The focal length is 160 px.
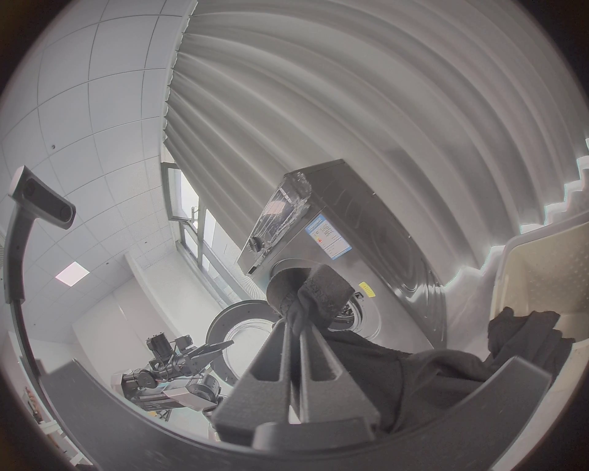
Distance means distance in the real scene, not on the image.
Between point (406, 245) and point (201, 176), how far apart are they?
5.449ft

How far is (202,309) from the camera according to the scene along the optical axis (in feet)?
10.881

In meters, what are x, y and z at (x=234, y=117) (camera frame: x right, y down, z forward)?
(-0.401, -0.781, 0.867)

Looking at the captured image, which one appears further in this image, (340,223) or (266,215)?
(266,215)

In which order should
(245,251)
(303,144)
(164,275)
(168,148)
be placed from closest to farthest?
(245,251) → (303,144) → (168,148) → (164,275)

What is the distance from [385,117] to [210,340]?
3.832ft

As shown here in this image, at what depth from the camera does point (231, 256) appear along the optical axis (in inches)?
99.35

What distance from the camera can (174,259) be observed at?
136.83 inches

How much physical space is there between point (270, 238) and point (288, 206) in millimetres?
142

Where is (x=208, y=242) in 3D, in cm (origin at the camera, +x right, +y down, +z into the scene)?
(-160.8, 14.3, 274.4)

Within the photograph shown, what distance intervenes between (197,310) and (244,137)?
3.920 metres

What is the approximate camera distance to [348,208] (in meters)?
0.422

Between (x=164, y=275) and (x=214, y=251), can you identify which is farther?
(x=164, y=275)

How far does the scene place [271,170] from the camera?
0.945 m

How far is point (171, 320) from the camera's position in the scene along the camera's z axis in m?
2.496

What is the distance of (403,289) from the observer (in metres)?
0.368

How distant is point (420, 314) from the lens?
35.9 cm

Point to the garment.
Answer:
[429,379]
